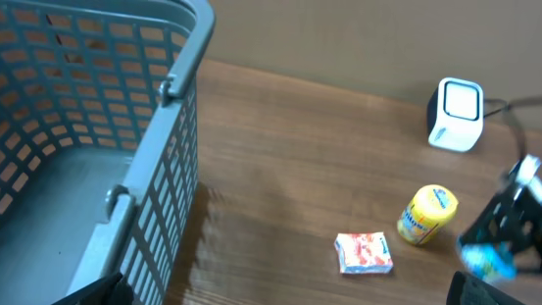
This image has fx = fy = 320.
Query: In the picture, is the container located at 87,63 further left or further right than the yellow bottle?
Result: left
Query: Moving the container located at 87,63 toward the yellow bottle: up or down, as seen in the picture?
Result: down
